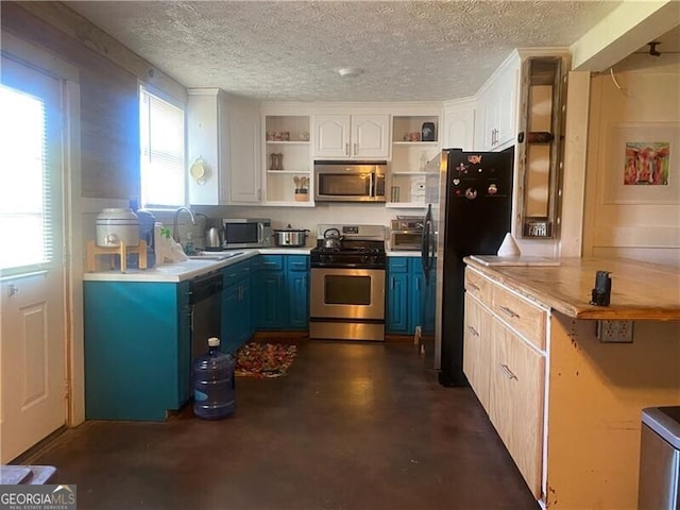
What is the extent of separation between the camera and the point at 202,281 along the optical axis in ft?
10.5

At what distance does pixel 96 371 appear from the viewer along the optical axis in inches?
114

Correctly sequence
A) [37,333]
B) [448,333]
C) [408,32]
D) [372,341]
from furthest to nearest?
1. [372,341]
2. [448,333]
3. [408,32]
4. [37,333]

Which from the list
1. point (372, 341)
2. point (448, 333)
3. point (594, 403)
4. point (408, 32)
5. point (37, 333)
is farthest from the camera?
point (372, 341)

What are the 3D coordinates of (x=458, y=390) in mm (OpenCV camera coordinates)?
(835, 955, 3494)

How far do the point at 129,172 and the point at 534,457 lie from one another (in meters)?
2.88

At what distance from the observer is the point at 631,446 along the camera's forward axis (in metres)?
1.87

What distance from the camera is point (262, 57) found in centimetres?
350

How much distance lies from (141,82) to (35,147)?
1249 mm

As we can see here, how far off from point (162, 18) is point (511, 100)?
7.66 feet

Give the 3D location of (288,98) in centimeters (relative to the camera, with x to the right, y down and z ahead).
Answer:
(-50, -151, 477)

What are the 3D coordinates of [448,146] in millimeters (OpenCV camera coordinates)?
(1066, -1066, 4852)

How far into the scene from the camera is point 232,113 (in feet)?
15.8

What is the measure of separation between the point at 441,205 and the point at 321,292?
171cm

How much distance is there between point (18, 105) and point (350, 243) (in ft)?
11.0

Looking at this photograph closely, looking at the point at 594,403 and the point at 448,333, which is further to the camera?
the point at 448,333

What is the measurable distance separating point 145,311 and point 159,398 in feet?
1.71

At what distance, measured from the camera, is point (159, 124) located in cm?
399

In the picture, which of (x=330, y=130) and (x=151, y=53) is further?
(x=330, y=130)

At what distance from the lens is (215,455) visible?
252cm

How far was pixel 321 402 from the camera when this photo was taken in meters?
3.24

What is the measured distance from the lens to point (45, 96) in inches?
99.2

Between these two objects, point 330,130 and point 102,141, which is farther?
point 330,130
